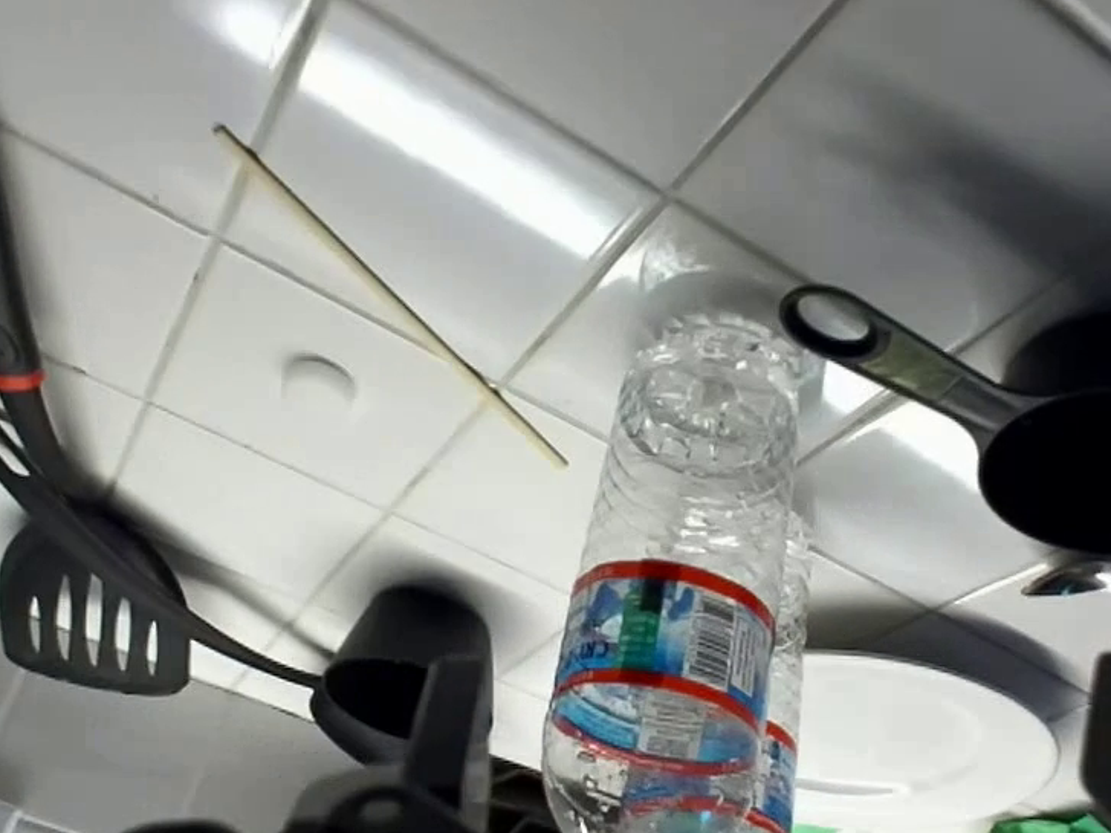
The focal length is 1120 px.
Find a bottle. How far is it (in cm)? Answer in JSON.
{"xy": [653, 731], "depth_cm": 29.7}
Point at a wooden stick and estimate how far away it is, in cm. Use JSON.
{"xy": [225, 135], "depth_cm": 34.6}
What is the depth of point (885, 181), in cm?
32.1
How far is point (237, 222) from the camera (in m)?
0.377
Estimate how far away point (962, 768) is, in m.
0.596
